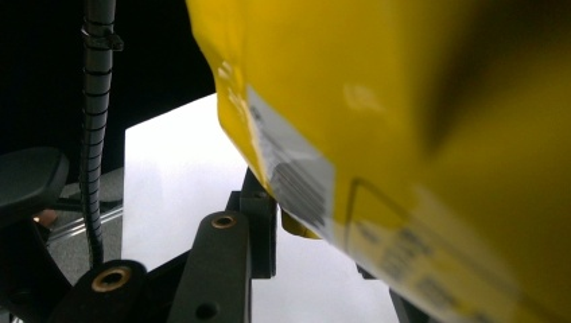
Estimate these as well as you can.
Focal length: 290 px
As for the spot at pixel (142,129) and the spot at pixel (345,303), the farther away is the spot at pixel (142,129).
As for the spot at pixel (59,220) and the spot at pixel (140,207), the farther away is the spot at pixel (59,220).
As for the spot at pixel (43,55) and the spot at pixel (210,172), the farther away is the spot at pixel (43,55).
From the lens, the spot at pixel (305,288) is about 8.0 inches away.
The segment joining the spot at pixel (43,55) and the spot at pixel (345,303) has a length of 31.0 inches.
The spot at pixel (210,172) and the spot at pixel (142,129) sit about 5.9 inches from each other.
